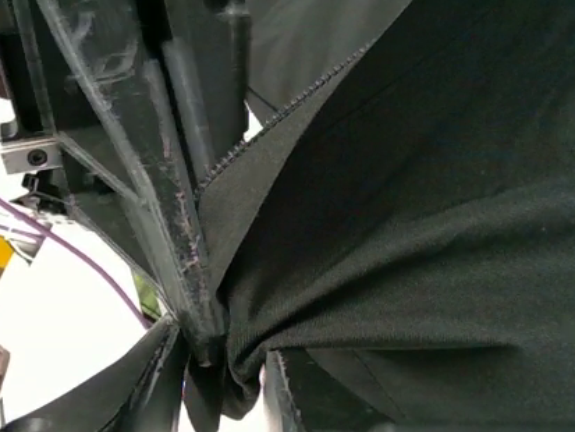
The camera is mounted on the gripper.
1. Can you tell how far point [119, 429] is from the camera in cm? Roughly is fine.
Approximately 7 cm.
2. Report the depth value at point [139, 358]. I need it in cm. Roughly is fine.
Approximately 10 cm.
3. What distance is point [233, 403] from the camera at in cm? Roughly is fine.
Approximately 14 cm.
